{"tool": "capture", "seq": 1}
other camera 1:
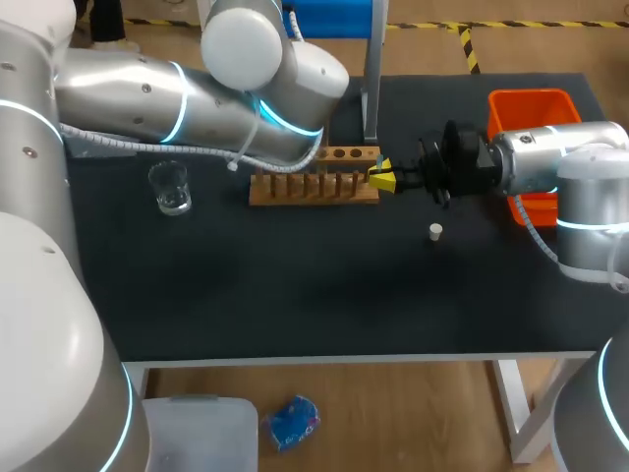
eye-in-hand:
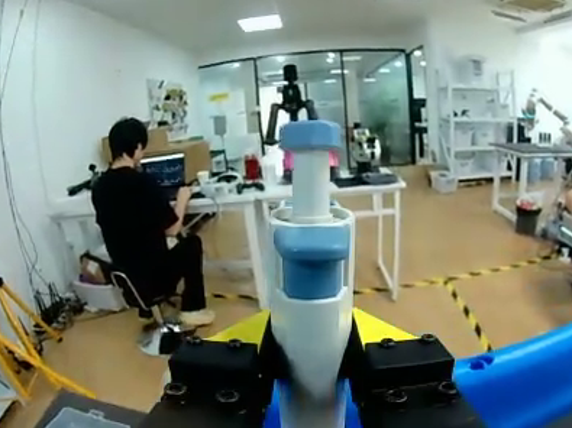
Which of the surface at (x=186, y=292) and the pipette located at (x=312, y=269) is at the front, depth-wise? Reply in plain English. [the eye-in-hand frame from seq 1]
Measured from the camera, the closer of the surface at (x=186, y=292) and the pipette located at (x=312, y=269) is the pipette located at (x=312, y=269).

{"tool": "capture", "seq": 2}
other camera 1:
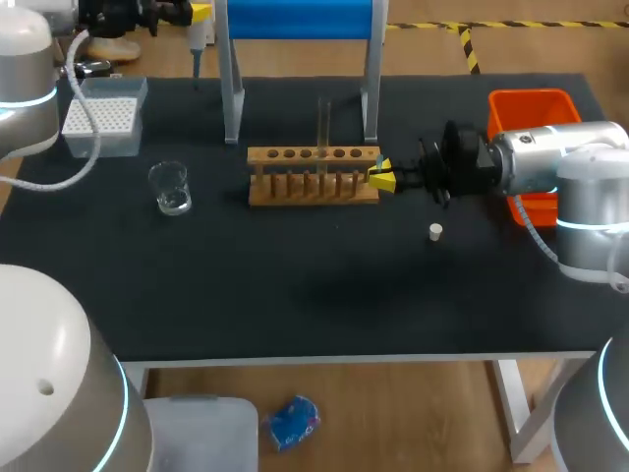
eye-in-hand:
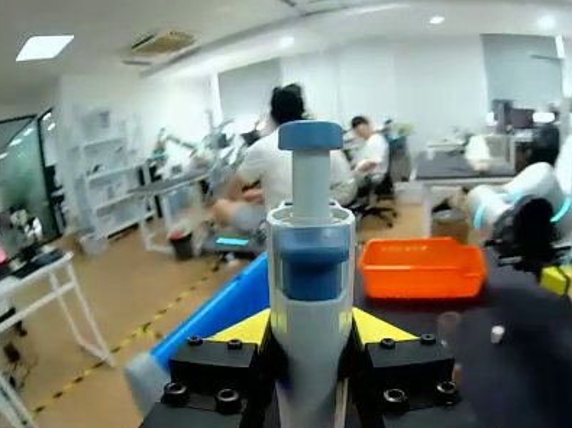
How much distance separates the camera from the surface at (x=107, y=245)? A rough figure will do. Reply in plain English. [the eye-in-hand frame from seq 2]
The photo places the surface at (x=107, y=245) at a depth of 12 feet.

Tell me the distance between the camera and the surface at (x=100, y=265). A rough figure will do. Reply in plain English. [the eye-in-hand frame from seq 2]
From where the picture was taken, the surface at (x=100, y=265) is about 10 feet away.

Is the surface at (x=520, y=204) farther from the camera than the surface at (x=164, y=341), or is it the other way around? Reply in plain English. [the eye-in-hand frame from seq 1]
Comparing the surface at (x=164, y=341) and the surface at (x=520, y=204), the more distant object is the surface at (x=520, y=204).

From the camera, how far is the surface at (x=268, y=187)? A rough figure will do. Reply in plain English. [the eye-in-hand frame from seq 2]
The surface at (x=268, y=187) lies at roughly 6 feet from the camera.

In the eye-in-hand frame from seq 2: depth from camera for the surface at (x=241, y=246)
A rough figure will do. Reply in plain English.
Seen from the camera, the surface at (x=241, y=246) lies at a depth of 9 feet.

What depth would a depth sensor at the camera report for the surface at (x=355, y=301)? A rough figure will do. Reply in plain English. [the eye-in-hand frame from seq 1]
Along the camera's viewing axis, the surface at (x=355, y=301) is 6 feet out.

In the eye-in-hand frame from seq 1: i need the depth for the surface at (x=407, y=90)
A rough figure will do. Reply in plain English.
The photo places the surface at (x=407, y=90) at a depth of 17 feet.

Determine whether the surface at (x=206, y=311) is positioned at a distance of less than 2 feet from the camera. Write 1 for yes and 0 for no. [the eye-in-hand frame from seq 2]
1

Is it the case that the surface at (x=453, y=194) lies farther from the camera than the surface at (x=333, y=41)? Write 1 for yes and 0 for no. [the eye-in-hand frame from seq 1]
0

